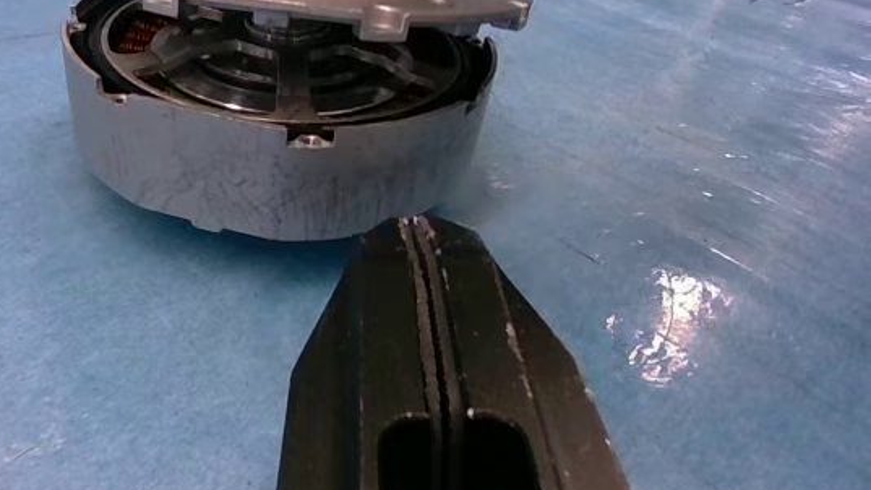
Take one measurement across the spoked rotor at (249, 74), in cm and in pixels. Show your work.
Actual size: about 8.1 cm
Endpoints: (63, 53), (487, 103)
Size in the image = sqrt((487 - 63)^2 + (103 - 53)^2) = 427 px
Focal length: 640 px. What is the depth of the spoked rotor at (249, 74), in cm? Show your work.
Depth = focal length * actual size / size in the image = 640 * 8.1 / 427 = 12.1 cm
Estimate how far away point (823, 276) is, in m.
0.15
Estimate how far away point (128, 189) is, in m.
0.12
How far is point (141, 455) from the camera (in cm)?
9.3
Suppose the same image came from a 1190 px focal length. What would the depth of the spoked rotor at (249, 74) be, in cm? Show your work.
Depth = focal length * actual size / size in the image = 1190 * 8.1 / 427 = 22.6 cm
